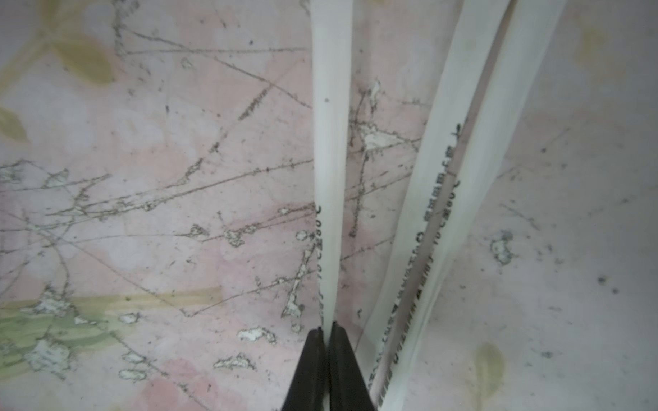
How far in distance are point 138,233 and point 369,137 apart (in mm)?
108

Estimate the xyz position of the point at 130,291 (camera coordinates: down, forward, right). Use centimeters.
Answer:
(3.8, 11.2, -9.4)

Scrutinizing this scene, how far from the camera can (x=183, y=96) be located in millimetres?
96

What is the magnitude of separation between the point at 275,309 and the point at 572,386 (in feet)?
0.42

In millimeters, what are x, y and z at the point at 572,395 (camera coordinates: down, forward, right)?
(75, 104, 103)

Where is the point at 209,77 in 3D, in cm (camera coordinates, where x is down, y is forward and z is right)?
(-4.7, 9.5, -4.8)

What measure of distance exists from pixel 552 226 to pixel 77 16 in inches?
7.98

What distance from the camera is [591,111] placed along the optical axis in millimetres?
88

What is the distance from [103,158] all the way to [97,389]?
0.365 feet

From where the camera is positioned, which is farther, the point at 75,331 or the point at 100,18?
the point at 75,331

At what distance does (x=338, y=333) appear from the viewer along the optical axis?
87mm

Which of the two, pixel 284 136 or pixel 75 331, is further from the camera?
pixel 75 331

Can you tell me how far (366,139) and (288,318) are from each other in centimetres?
8.0

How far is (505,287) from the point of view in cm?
9.9

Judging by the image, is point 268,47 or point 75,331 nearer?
point 268,47

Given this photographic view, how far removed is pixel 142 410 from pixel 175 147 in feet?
0.42

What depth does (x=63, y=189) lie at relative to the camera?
106 mm

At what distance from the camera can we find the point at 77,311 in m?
0.12

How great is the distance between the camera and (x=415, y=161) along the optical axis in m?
0.09

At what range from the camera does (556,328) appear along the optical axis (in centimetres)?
10.1

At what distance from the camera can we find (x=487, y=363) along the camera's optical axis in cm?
10.5
